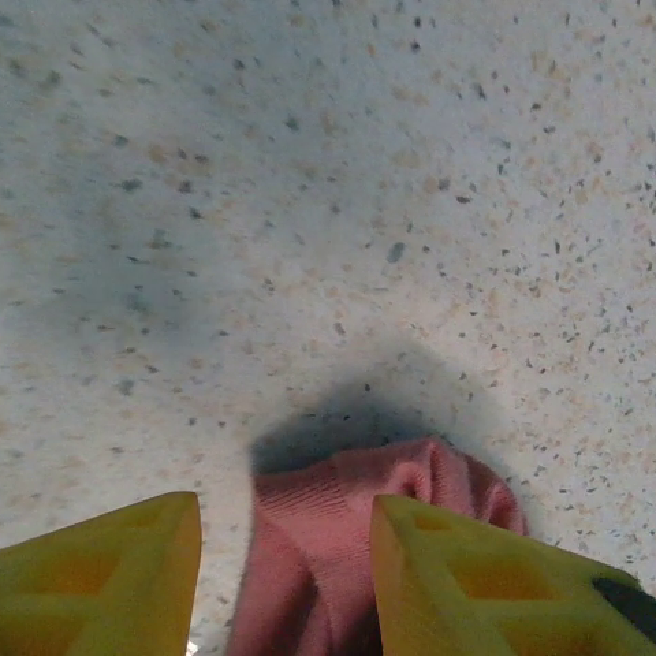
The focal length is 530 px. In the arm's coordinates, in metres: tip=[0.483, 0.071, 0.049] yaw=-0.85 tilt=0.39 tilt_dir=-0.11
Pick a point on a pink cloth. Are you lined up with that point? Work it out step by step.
Pink cloth: pixel (306, 602)
Spot straight below the gripper: (240, 440)
Error right in the picture: about 0.014 m
Error up in the picture: about -0.044 m
Picture right, in the arm's axes = (cos(yaw), sin(yaw)) = (cos(-0.85), sin(-0.85)) = (0.660, -0.751)
Picture up, in the arm's axes = (-sin(yaw), cos(yaw)) = (0.751, 0.660)
Move = error right * picture right + error up * picture up = 0.014 * (0.660, -0.751) + (-0.044) * (0.751, 0.660) = (-0.024, -0.040) m
Target = tip + move = (0.483, 0.071) + (-0.024, -0.040) = (0.459, 0.031) m
Distance to move = sqrt((-0.024)^2 + (-0.040)^2) = 0.047 m
Lined up (within 0.02 m)? 0.047 >= 0.02, so no
